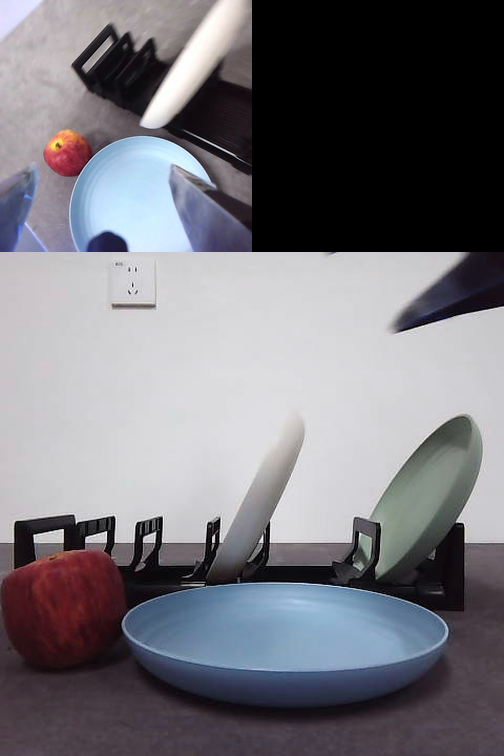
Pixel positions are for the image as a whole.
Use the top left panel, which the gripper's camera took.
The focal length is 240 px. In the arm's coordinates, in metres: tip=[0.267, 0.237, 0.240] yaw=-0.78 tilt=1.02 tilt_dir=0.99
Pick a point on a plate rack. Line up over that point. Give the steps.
Plate rack: pixel (126, 71)
Where the gripper would land: (155, 241)
Error right in the image ≈ -0.008 m
Error up in the image ≈ 0.241 m
Image right, in the arm's axes = (cos(yaw), sin(yaw)) = (cos(-0.78), sin(-0.78)) = (0.711, -0.703)
Image up, in the arm's axes = (-sin(yaw), cos(yaw)) = (0.703, 0.711)
Move = error right · image right + error up · image up = -0.008 · (0.711, -0.703) + 0.241 · (0.703, 0.711) = (0.164, 0.177) m
Goal = tip + move = (0.267, 0.237) + (0.164, 0.177) = (0.431, 0.414) m
Length of the move = √(0.164² + 0.177²) = 0.241 m
Lined up already (within 0.02 m)? 0.241 ≥ 0.02, so no
